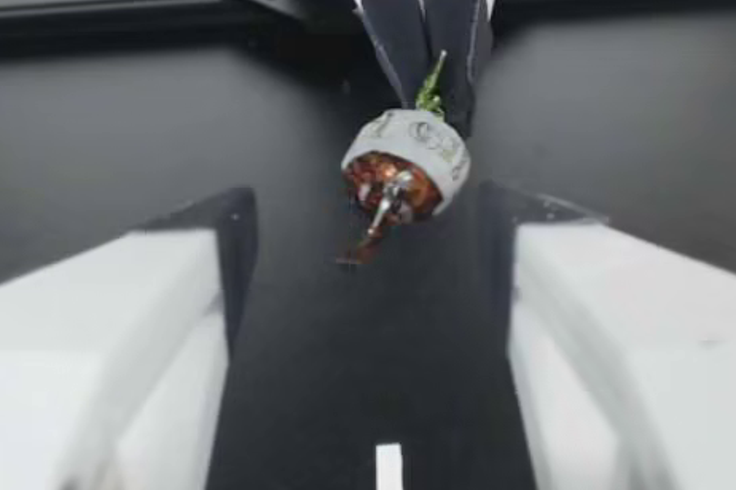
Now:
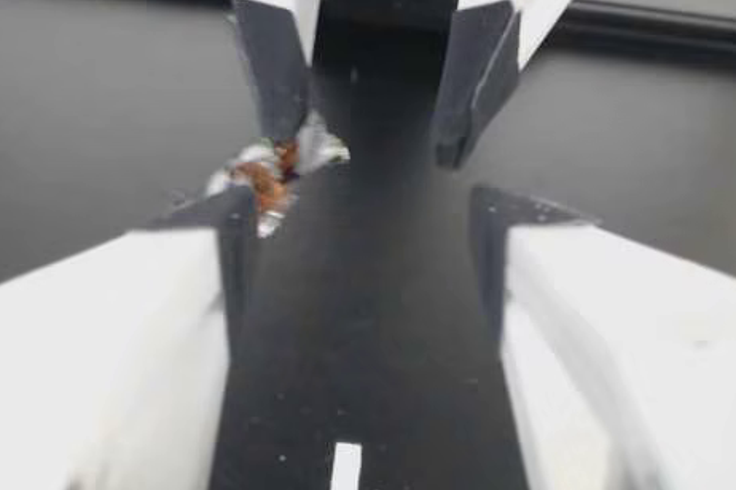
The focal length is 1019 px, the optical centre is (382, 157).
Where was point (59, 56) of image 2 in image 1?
[66, 124]
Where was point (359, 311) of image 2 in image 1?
[384, 313]
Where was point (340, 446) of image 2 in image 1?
[385, 445]
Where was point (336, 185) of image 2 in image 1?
[346, 196]
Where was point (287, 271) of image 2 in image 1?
[311, 288]
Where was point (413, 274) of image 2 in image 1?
[431, 268]
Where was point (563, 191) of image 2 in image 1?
[564, 159]
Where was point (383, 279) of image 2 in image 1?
[403, 278]
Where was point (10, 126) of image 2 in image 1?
[31, 200]
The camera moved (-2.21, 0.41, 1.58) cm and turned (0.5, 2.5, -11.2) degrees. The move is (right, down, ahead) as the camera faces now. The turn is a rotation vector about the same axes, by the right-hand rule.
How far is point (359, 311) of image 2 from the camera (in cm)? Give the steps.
Same point in image 1: (384, 313)
Lens distortion: small
Without the rotation = (384, 313) rotated by (-0.5, -2.5, 11.2) degrees = (308, 315)
Disparity in x = 308 - 359 = -51 px
Pixels from centre = 308 - 382 = -74 px
Depth = (focal length * move right - pixels from centre * move ahead) / disparity = (1019 * (-2.21) - (-74) * 1.58) / (-51) = (-2251.99 - (-116.92)) / (-51) = -2135.07 / (-51) = 41.9 cm
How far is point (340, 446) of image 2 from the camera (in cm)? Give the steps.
Same point in image 1: (385, 445)
Lens distortion: small
Without the rotation = (385, 445) rotated by (-0.5, -2.5, 11.2) degrees = (284, 446)
Disparity in x = 284 - 340 = -56 px
Pixels from centre = 284 - 382 = -98 px
Depth = (focal length * move right - pixels from centre * move ahead) / disparity = (1019 * (-2.21) - (-98) * 1.58) / (-56) = (-2251.99 - (-154.84)) / (-56) = -2097.15 / (-56) = 37.4 cm
